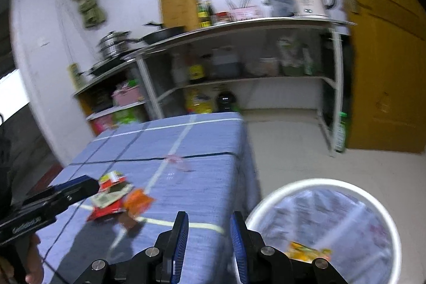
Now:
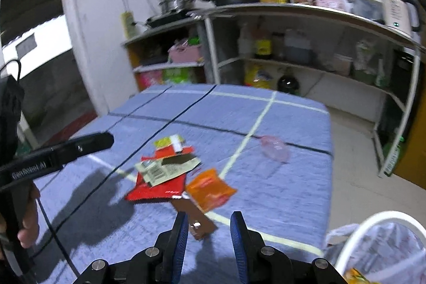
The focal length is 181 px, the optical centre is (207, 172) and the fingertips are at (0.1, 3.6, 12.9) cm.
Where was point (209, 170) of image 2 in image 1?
[137, 190]
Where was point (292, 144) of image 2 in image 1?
[200, 154]
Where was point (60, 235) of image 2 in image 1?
[48, 260]
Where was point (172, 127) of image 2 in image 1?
[115, 165]
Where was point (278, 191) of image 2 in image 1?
[185, 192]
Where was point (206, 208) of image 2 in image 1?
[136, 215]
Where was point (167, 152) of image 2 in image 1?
[108, 184]
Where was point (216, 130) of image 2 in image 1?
[145, 160]
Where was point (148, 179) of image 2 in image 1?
[100, 205]
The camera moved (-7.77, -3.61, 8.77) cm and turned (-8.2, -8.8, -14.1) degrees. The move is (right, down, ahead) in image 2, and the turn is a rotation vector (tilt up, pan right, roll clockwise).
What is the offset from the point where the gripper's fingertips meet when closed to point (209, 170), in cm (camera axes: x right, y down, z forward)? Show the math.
Same point in image 1: (137, 190)
Lens distortion: too large to triangulate
Depth by eye ≈ 23.1 cm
Right of the camera = (x - centre x) * depth / focal length = (209 - 207) * 23.1 / 181 = 0.3 cm
Down from the camera = (y - centre y) * depth / focal length = (170 - 172) * 23.1 / 181 = -0.3 cm
From the fingertips = (right, down, depth) - fingertips = (0.3, -0.3, 23.1) - (0.1, 3.6, 12.9) = (0.2, -3.9, 10.2) cm
Would closing now pinch that exact spot? no
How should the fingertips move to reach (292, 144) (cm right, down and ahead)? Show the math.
Same point in image 1: (200, 154)
Lens distortion: too large to triangulate
Depth by eye ≈ 25.7 cm
Right of the camera ≈ 13.2 cm
Down from the camera ≈ -4.4 cm
From the fingertips = (right, down, depth) - fingertips = (13.2, -4.4, 25.7) - (0.1, 3.6, 12.9) = (13.1, -8.0, 12.8) cm
Would closing now pinch that exact spot? no
